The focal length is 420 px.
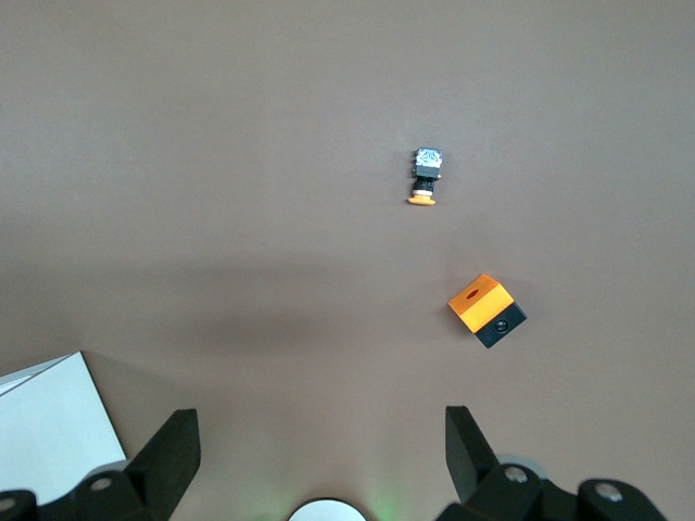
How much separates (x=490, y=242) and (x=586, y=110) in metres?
0.232

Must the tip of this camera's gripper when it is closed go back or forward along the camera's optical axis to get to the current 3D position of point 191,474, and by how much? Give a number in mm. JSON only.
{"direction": "back", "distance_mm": 18}

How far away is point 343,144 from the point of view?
2.006ft

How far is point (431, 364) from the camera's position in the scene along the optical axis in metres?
0.669

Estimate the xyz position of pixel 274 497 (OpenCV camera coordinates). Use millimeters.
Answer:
(-130, 404, 715)

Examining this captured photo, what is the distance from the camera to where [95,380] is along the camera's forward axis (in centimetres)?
68.0

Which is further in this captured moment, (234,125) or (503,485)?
(234,125)

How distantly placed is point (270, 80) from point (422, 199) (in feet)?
0.903

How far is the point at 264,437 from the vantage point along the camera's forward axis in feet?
2.281

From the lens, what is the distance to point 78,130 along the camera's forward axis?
2.012 ft

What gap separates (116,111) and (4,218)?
0.244m

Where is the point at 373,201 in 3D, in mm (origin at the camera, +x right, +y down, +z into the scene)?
(34, -90, 625)

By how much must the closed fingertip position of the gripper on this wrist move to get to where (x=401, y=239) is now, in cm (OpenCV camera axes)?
(8.8, -9.4, 47.1)

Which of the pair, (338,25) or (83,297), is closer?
(338,25)

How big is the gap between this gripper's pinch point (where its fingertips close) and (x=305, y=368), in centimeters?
52.4

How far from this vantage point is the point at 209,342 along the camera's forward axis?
2.187 ft

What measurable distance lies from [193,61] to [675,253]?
2.525 feet

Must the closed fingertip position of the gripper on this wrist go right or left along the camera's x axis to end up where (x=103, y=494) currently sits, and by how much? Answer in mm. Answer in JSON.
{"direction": "left", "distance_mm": 48}

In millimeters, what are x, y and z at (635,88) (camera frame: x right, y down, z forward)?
(407, -248, 593)

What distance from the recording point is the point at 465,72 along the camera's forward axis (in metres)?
0.592

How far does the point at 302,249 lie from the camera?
2.097ft

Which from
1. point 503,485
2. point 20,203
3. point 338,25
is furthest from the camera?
point 20,203

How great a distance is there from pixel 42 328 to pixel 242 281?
33.5 cm

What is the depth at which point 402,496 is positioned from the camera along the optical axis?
711mm

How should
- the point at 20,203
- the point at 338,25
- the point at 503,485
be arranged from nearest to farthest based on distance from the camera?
the point at 503,485, the point at 338,25, the point at 20,203

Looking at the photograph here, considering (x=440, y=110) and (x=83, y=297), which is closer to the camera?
(x=440, y=110)

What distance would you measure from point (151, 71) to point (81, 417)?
522 mm
